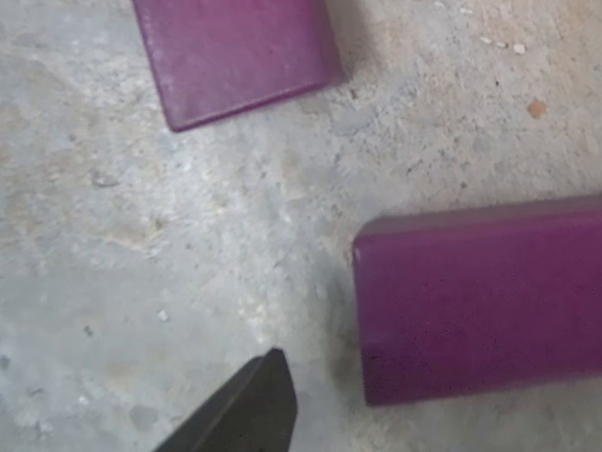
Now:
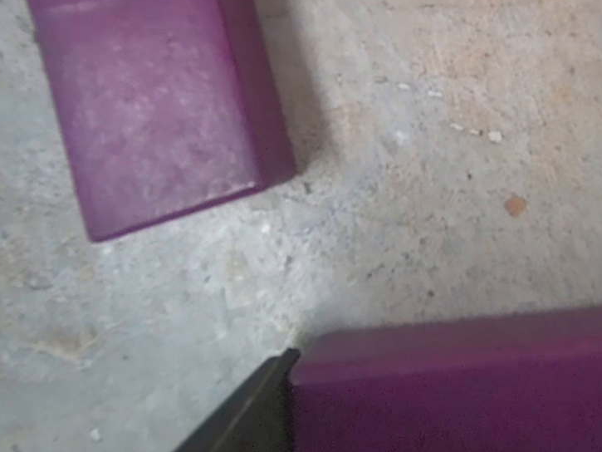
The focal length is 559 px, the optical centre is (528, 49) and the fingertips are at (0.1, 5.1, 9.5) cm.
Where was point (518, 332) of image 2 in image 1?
[545, 208]
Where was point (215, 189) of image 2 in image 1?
[284, 85]
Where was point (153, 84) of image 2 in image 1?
out of view
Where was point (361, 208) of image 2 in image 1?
[402, 111]
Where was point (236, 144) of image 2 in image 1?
[303, 47]
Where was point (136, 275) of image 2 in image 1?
[198, 172]
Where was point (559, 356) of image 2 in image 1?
[582, 222]
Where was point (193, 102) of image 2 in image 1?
[262, 9]
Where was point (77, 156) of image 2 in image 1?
[156, 56]
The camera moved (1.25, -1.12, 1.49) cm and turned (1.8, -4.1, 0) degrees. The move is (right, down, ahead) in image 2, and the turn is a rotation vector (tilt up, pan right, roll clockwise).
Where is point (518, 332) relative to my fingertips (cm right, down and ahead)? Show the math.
Match in image 1: (545, 208)
Lens distortion: small
Corrected for the turn = (545, 208) rotated by (-1.8, 4.1, 0) degrees = (586, 228)
Disparity in y = 228 - 332 = -104 px
Pixels from centre = 228 - 49 = 179 px
Depth = (focal length · move down - pixels from centre · move ahead) / disparity = (559 · (-1.12) - 179 · 1.49) / (-104) = (-626.08 - 266.71) / (-104) = -892.79 / (-104) = 8.6 cm
Right of the camera ≈ -0.1 cm
Down from the camera ≈ 4.0 cm
From the fingertips = (right, down, depth) - fingertips = (-0.1, 4.0, 8.6) - (0.1, 5.1, 9.5) = (-0.2, -1.1, -0.9) cm
Between the fingers? maybe
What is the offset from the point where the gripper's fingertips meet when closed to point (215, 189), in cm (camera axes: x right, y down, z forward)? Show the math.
Match in image 1: (284, 85)
Lens distortion: small
Corrected for the turn = (284, 85) rotated by (-1.8, 4.1, 0) degrees = (330, 101)
Disparity in x = 330 - 215 = 115 px
Pixels from centre = 330 - 528 = -198 px
Depth = (focal length · move right - pixels from centre · move ahead) / disparity = (559 · 1.25 - (-198) · 1.49) / 115 = (698.75 - (-295.02)) / 115 = 993.77 / 115 = 8.6 cm
Right of the camera ≈ -4.8 cm
Down from the camera ≈ 2.0 cm
From the fingertips = (right, down, depth) - fingertips = (-4.8, 2.0, 8.6) - (0.1, 5.1, 9.5) = (-4.9, -3.1, -0.9) cm
Between the fingers? no
